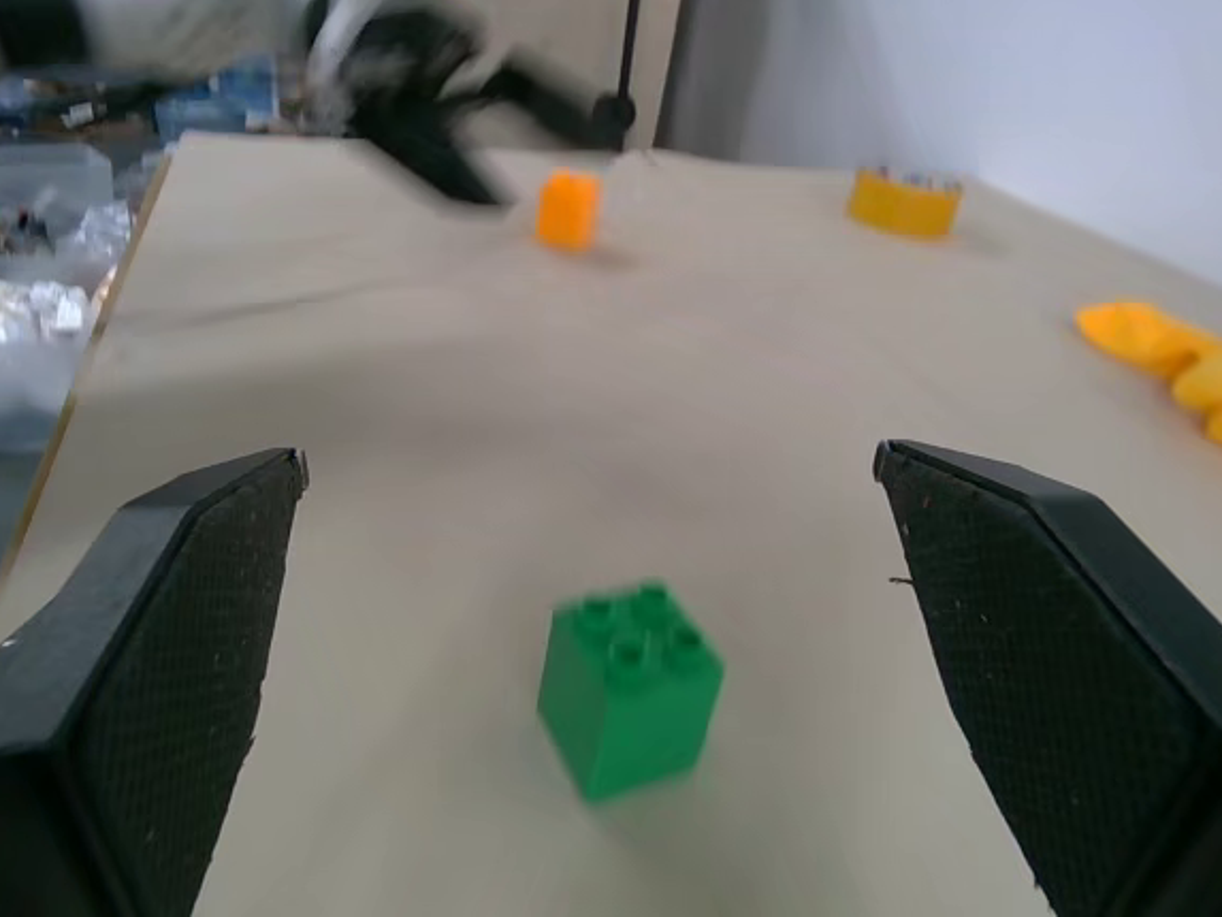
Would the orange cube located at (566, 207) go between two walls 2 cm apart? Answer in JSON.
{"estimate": false}
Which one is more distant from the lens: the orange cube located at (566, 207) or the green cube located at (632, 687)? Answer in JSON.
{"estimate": "orange cube"}
